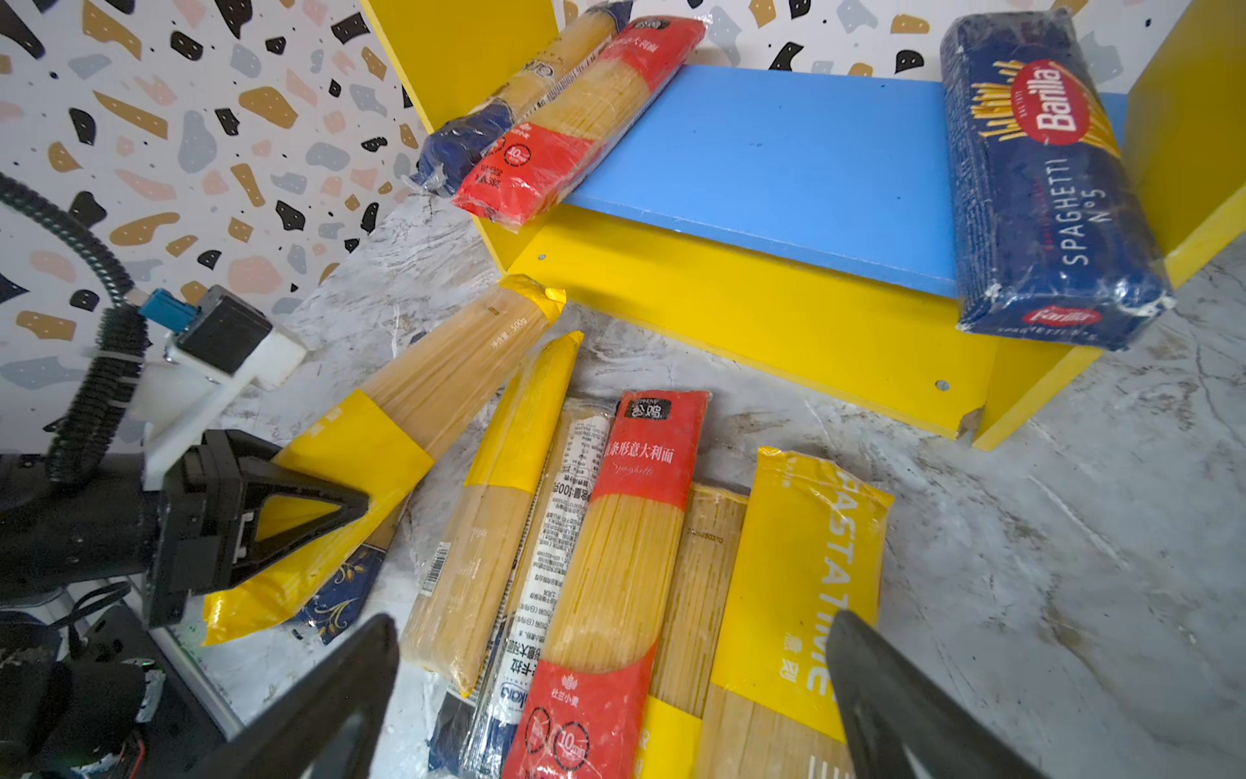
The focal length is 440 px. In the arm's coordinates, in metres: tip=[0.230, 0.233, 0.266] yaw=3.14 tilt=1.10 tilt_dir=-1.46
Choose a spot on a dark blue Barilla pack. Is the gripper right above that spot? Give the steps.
Dark blue Barilla pack: at (1062, 274)
Going straight down, the gripper lands at: (685, 687)
Offset right in the picture ~ 0.192 m
Offset up in the picture ~ 0.133 m
Picture right, in the arm's axes = (cos(yaw), sin(yaw)) = (cos(3.14), sin(3.14)) = (-1.000, 0.002)
Picture up, in the arm's axes = (-sin(yaw), cos(yaw)) = (-0.002, -1.000)
Move = offset right * picture right + offset up * picture up = 0.192 * (-1.000, 0.002) + 0.133 * (-0.002, -1.000) = (-0.192, -0.133) m
Goal = tip + move = (0.230, 0.233) + (-0.192, -0.133) = (0.038, 0.100) m
Distance to move = sqrt((-0.192)**2 + (-0.133)**2) = 0.234 m
Lined up (within 0.02 m)? 0.234 >= 0.02, so no
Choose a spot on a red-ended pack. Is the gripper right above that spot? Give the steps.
Red-ended pack: at (542, 158)
Going straight down, the gripper lands at: (685, 687)
Offset right in the picture ~ -0.063 m
Offset up in the picture ~ 0.315 m
Picture right, in the arm's axes = (cos(yaw), sin(yaw)) = (cos(3.14), sin(3.14)) = (-1.000, 0.002)
Picture up, in the arm's axes = (-sin(yaw), cos(yaw)) = (-0.002, -1.000)
Move = offset right * picture right + offset up * picture up = -0.063 * (-1.000, 0.002) + 0.315 * (-0.002, -1.000) = (0.062, -0.315) m
Goal = tip + move = (0.230, 0.233) + (0.062, -0.315) = (0.292, -0.082) m
Distance to move = sqrt(0.062**2 + (-0.315)**2) = 0.321 m
Lined up (within 0.02 m)? 0.321 >= 0.02, so no
